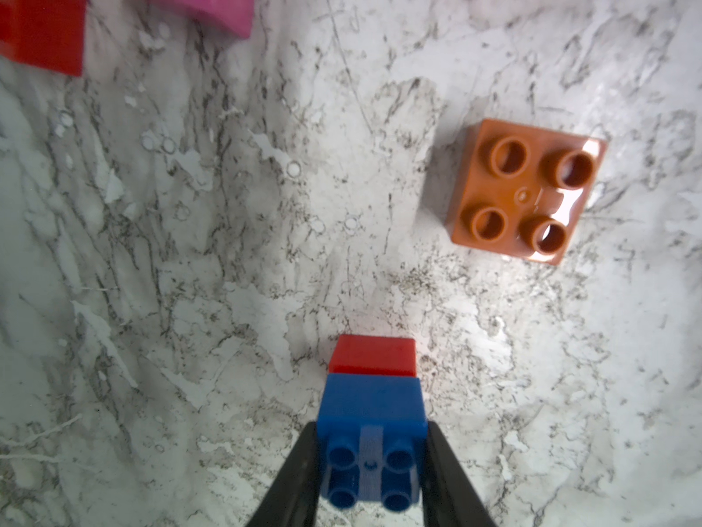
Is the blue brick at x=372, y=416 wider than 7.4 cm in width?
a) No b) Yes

a) No

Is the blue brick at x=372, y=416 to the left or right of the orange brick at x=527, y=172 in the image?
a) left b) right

a) left

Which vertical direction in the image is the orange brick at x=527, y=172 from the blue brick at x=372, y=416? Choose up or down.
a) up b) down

a) up

